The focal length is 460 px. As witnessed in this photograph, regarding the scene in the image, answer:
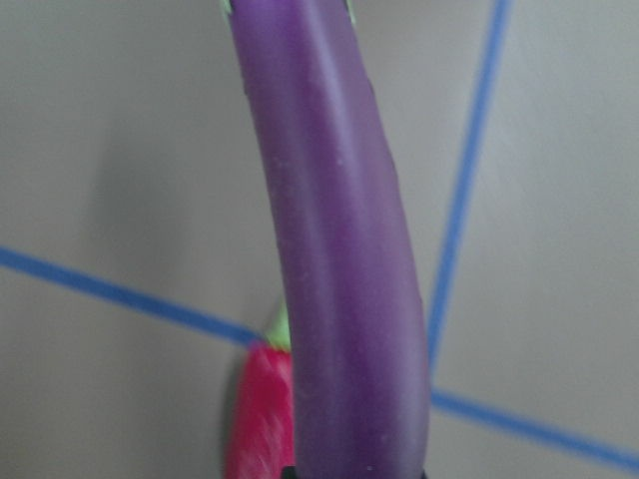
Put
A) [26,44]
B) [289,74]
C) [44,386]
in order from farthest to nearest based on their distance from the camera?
[26,44], [44,386], [289,74]

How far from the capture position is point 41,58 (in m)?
0.27

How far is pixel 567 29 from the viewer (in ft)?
0.96

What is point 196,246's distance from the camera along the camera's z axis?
26.3 centimetres

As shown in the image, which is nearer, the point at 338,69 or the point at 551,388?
the point at 338,69

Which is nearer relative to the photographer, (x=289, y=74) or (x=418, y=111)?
(x=289, y=74)

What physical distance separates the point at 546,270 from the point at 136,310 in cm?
23.6

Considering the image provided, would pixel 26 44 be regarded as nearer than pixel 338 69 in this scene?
No

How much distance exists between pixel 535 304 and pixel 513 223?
4.9cm

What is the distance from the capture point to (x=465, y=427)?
0.26m

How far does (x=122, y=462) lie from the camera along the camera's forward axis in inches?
9.74

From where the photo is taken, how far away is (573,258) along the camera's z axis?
273mm

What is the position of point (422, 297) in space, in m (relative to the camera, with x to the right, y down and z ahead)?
(0.059, 0.032, 0.267)

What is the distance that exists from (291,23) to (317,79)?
0.01 metres

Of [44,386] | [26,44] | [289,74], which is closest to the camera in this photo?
[289,74]

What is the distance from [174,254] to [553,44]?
267 millimetres

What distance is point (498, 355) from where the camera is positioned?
26.4 cm

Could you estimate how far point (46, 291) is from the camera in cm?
25.7

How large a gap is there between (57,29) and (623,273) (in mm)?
367

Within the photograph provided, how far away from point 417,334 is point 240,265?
18.3 cm

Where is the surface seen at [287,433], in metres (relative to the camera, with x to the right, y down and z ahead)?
(-0.015, 0.090, 0.218)

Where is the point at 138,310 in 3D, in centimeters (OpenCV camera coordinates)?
(-10.1, 3.9, 25.7)

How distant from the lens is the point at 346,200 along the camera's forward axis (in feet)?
0.28
